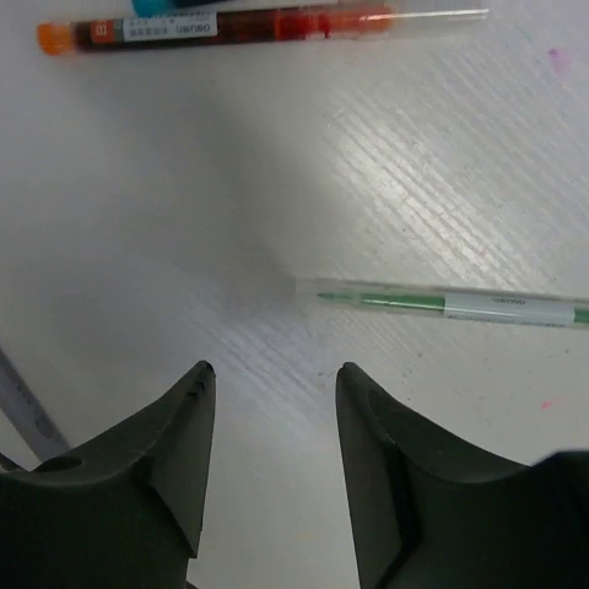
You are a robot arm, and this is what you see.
[request] Which direction word would mislead someone about where the red pen located at (252, 25) is relative to the green pen located at (485, 304), right or left?
[reply] Right.
[request] Judged from the camera's view, is the sentence 'the green pen located at (485, 304) is not on the gripper's left' false or true?
[reply] True.
[request] Which has less clearance from the photo's bottom edge, the red pen located at (252, 25) or the grey pen located at (0, 374)?
[reply] The grey pen.
[request] Which is horizontally closer to the image's right edge, the red pen located at (252, 25) or the grey pen located at (0, 374)?
[reply] The red pen.
